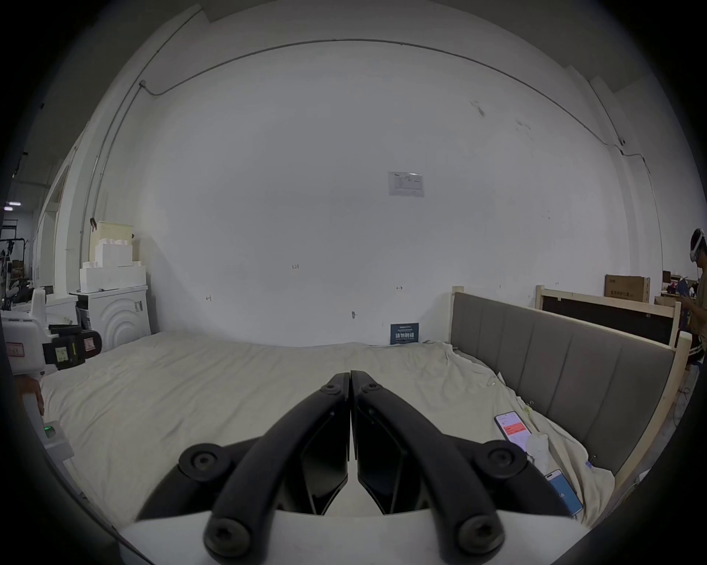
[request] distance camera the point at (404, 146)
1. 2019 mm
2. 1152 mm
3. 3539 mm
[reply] 2.
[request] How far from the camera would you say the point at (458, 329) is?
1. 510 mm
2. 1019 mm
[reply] 2.
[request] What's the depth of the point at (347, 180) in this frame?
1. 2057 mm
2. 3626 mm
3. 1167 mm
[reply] 3.
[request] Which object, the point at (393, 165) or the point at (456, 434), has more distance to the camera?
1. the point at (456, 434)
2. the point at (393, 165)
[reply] 2.
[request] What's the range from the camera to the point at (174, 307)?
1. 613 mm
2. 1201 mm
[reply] 2.
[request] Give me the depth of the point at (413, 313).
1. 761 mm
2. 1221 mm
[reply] 2.
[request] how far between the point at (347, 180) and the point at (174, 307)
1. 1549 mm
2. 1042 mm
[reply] 1.
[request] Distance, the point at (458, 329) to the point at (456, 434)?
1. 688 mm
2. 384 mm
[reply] 1.
